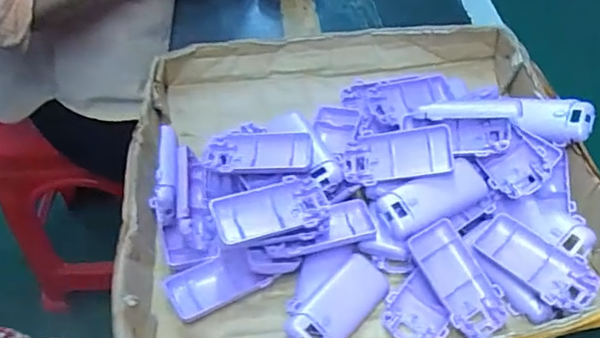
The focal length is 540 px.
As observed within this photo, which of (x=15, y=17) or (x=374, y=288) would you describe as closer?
(x=374, y=288)

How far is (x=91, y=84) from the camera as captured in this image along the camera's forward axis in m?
0.821

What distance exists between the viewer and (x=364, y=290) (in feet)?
1.430

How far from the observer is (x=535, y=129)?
0.505 m

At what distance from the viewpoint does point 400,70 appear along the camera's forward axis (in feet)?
2.120

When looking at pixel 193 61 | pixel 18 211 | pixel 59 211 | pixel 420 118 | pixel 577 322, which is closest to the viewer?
pixel 577 322

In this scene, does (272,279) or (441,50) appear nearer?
(272,279)

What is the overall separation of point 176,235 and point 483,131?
289mm

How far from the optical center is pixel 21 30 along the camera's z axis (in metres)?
0.630

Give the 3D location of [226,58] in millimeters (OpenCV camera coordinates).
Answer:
(-83, -126, 625)

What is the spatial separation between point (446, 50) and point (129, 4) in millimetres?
425

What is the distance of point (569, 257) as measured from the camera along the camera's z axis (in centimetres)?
42.8

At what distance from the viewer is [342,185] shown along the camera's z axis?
484mm

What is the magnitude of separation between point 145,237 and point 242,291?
9.8cm

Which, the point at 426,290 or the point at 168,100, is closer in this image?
the point at 426,290

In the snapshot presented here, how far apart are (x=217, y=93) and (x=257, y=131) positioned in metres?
0.138

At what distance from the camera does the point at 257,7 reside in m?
0.795

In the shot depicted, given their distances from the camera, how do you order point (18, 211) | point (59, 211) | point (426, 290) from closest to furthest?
point (426, 290)
point (18, 211)
point (59, 211)

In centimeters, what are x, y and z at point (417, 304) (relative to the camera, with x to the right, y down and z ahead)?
(9.6, 11.1, 43.2)

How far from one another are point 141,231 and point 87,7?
0.399m

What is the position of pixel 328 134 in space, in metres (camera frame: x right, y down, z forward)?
(0.029, -0.034, 0.537)

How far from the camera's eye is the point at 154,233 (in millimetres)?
480

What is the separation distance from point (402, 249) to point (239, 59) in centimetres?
30.5
